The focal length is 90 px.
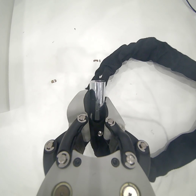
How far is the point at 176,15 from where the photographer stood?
15.0 centimetres

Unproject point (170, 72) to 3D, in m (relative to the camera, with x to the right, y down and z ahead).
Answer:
(0.116, -0.041, 0.137)

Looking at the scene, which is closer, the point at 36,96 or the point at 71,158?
the point at 71,158

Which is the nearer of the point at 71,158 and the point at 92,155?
the point at 71,158

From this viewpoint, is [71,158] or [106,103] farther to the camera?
[106,103]

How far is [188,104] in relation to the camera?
0.129 metres

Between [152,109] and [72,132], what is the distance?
120mm

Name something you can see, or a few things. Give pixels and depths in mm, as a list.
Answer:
- chrome lock cylinder (97,91): 104 mm

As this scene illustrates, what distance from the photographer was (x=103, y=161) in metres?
0.058

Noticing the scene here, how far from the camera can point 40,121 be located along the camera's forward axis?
5.62 inches

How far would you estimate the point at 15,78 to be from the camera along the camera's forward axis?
0.158 meters

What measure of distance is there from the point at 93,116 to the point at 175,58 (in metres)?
0.137

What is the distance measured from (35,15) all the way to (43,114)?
210mm

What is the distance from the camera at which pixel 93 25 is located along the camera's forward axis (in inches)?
6.26

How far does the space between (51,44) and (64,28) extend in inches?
1.59

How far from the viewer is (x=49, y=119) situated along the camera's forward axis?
0.466 feet

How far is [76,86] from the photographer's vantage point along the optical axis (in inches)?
5.75

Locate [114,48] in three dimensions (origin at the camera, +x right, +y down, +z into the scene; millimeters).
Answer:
(27, -84, 150)
